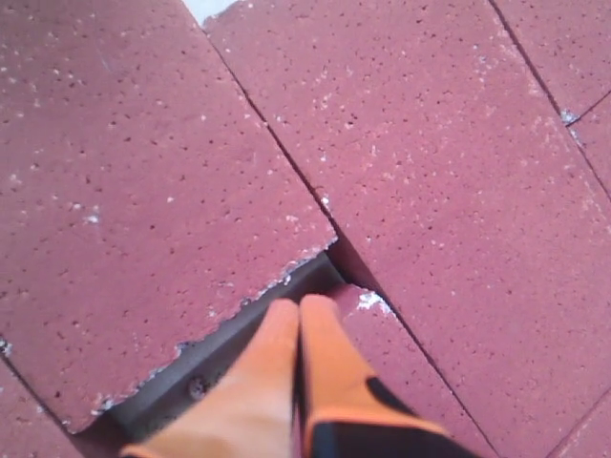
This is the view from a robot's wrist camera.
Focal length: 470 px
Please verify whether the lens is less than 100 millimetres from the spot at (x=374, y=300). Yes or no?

No.

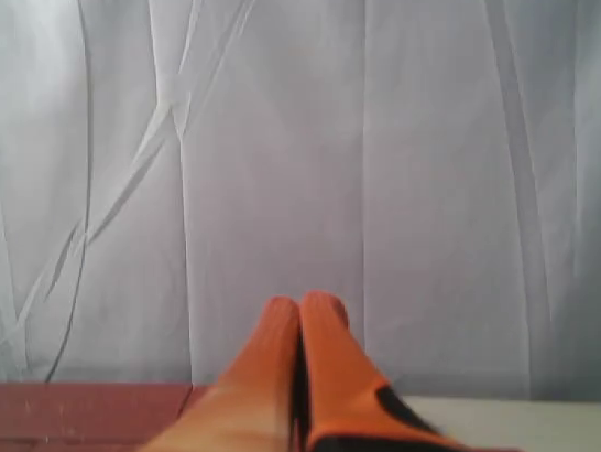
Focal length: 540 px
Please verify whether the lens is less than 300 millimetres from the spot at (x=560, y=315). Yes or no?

No.

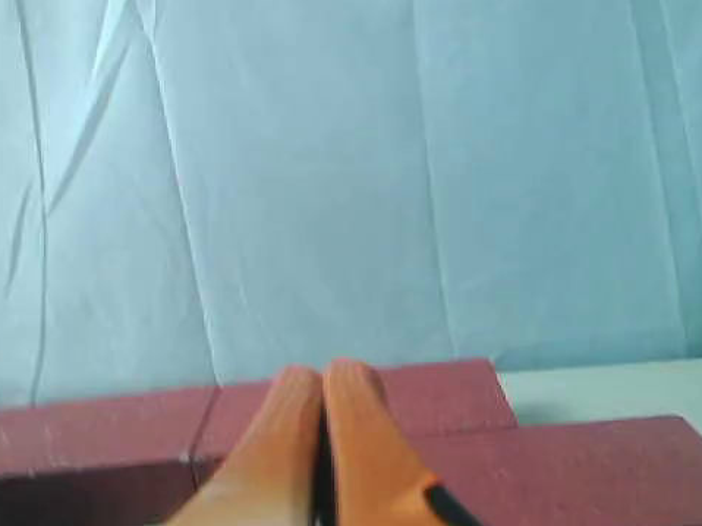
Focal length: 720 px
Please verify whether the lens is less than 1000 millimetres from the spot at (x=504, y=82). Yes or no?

Yes.

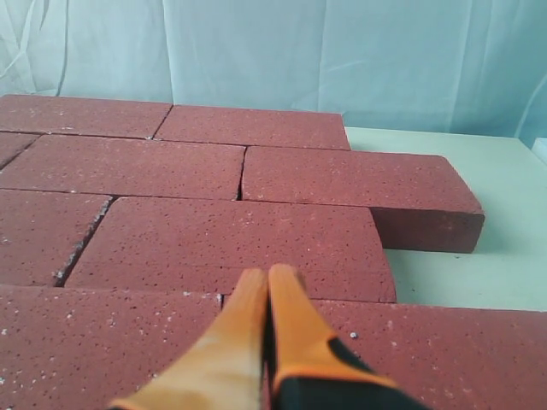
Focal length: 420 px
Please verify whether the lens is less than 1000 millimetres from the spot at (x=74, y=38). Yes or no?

Yes.

